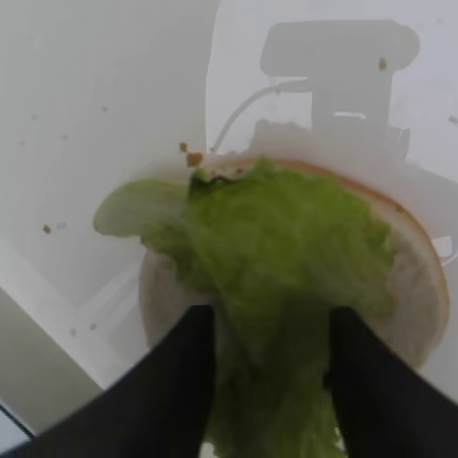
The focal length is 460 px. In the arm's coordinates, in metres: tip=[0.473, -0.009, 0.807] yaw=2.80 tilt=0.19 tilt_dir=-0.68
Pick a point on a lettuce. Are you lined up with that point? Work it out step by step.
Lettuce: at (281, 247)
Going straight down, the gripper lands at: (273, 343)
Gap right in the picture: about 0.003 m
Gap up in the picture: about 0.028 m
Picture right, in the arm's axes = (cos(yaw), sin(yaw)) = (cos(2.80), sin(2.80)) = (-0.942, 0.335)
Picture up, in the arm's axes = (-sin(yaw), cos(yaw)) = (-0.335, -0.942)
Move = gap right * picture right + gap up * picture up = 0.003 * (-0.942, 0.335) + 0.028 * (-0.335, -0.942) = (-0.012, -0.025) m
Goal = tip + move = (0.473, -0.009) + (-0.012, -0.025) = (0.461, -0.034) m
Length of the move = sqrt((-0.012)^2 + (-0.025)^2) = 0.028 m
Lined up (within 0.02 m)? 0.028 >= 0.02, so no
